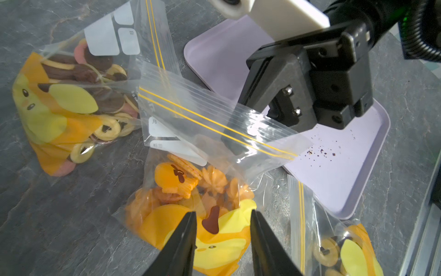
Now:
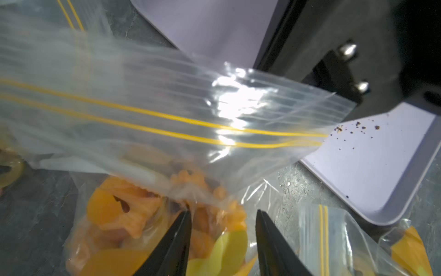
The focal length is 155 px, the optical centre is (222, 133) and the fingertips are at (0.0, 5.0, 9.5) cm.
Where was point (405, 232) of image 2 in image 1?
[357, 226]
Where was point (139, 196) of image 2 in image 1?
[190, 172]
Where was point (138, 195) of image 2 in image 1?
[190, 171]
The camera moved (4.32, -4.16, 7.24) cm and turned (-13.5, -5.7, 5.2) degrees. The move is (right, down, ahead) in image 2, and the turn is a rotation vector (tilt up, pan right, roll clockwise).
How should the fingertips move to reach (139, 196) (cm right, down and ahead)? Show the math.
In image 1: (190, 172)
Lens distortion: small
Without the rotation = (190, 172) rotated by (13.5, 5.7, -5.2) degrees = (208, 136)
Parallax in x = 208 − 139 = 69 px
Pixels from centre = 208 − 222 = -14 px
Depth = (focal length × move right − pixels from centre × move ahead) ÷ parallax = (155 × 4.32 − (-14) × 7.24) ÷ 69 = (669.6 − (-101.36)) ÷ 69 = 770.96 ÷ 69 = 11.2 cm
Right of the camera ≈ -6.0 cm
Down from the camera ≈ 4.3 cm
Offset = (right, down, depth) − fingertips = (-6.0, 4.3, 11.2) − (0.0, 5.0, 9.5) = (-6.0, -0.7, 1.7) cm
Between the fingers? no
